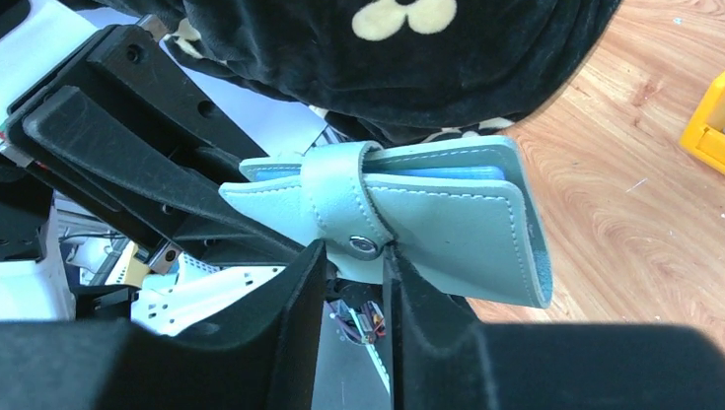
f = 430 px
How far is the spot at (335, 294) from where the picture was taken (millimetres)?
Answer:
about 457mm
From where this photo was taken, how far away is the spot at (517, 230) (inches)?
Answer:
about 4.4in
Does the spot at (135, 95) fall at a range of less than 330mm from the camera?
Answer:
yes
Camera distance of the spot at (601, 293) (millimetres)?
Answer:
about 397mm
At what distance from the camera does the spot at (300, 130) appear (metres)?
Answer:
about 0.729m
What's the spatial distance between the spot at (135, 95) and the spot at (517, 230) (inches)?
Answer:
about 5.7in
